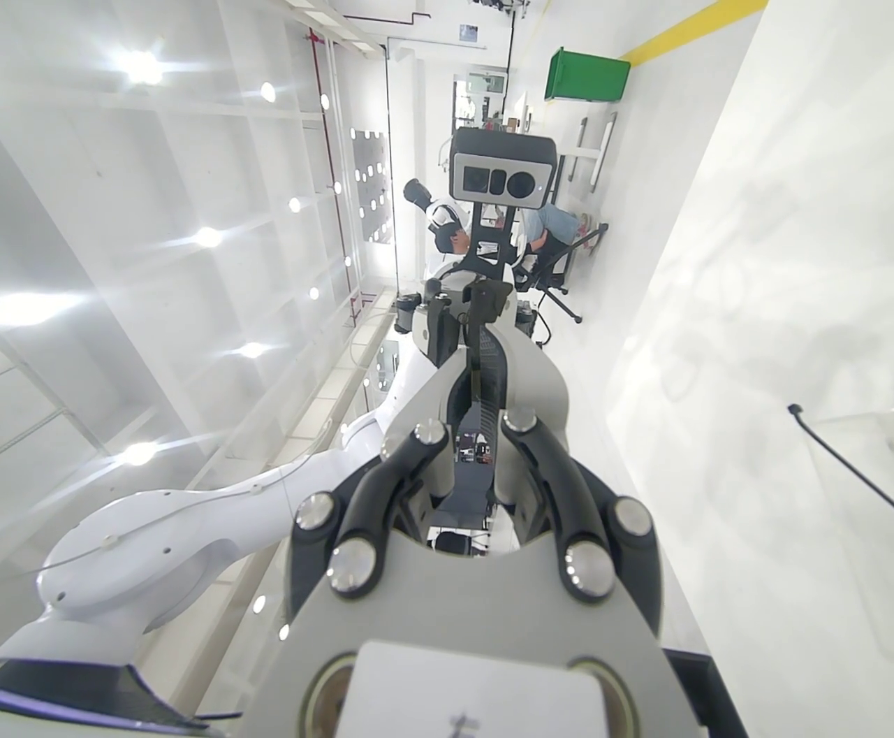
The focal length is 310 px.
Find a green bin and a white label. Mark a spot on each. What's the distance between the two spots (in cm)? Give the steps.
Green bin: pixel (575, 75), depth ≈ 193.4 cm
White label: pixel (405, 690), depth ≈ 4.5 cm
Difference across the image ≈ 183.7 cm
Depth difference = 193.4 − 4.5 = 188.9 cm
Total distance = √(difference across the image² + depth difference²) = √(183.7² + 188.9²) = 263.5 cm
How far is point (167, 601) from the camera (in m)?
0.35
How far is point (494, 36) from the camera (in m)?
5.52
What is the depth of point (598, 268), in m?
2.16
